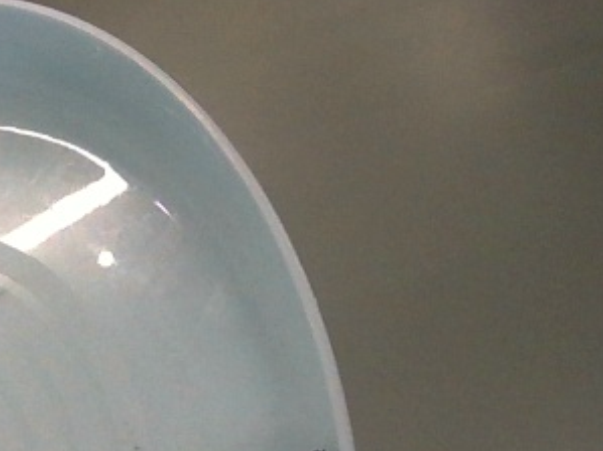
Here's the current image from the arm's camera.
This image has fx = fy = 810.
camera distance: the surface at (83,349) less than the surface at (218,143)? no
Nearer to camera: the surface at (329,443), or the surface at (122,188)? the surface at (329,443)
Tell me the distance between the surface at (251,441) and the surface at (218,143). No need to be exact. Estimated: 4 centimeters.
If I'm looking through this camera, how far away is the surface at (220,377)? No need to be exact. I'd estimate 11 centimeters.
Find the depth of the surface at (93,91). No need to be exact. Roughly 13 centimeters.
